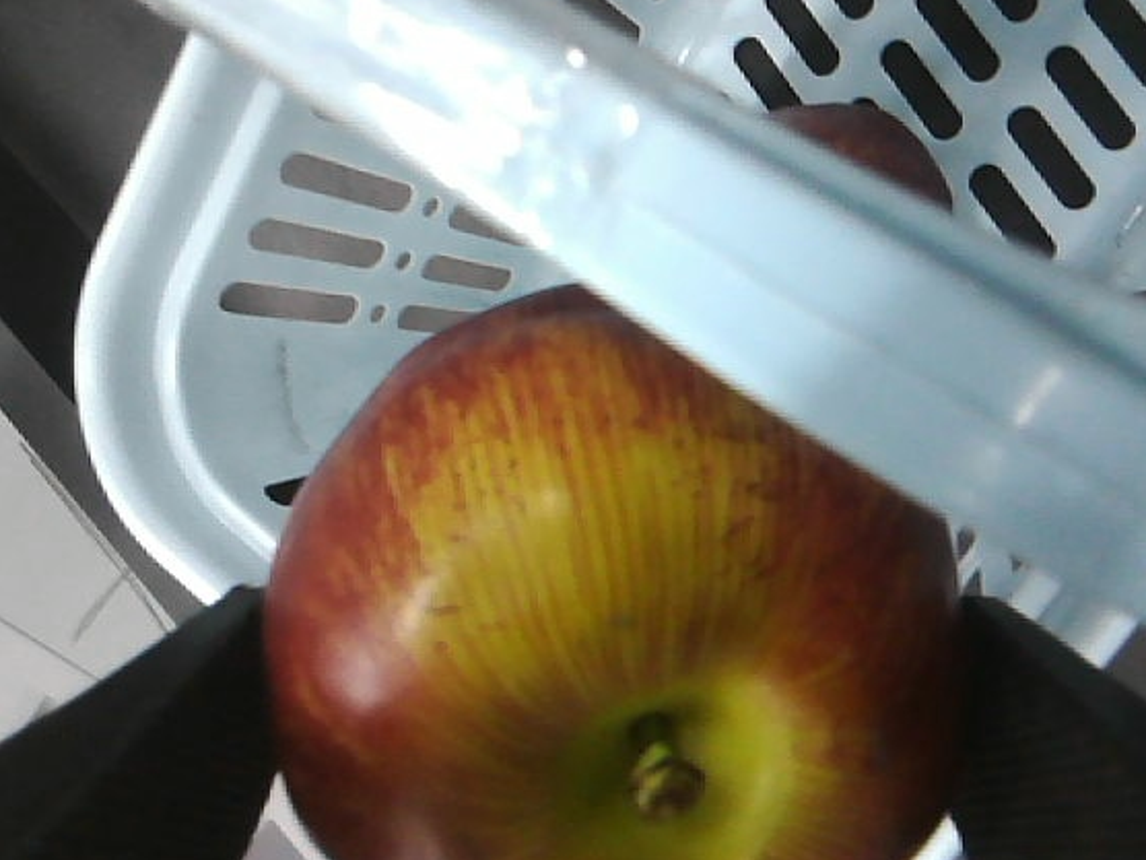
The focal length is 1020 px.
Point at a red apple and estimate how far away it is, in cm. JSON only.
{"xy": [615, 650], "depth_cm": 9.1}
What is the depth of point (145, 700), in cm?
8.8
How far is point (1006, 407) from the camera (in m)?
0.07
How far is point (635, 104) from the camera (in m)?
0.07
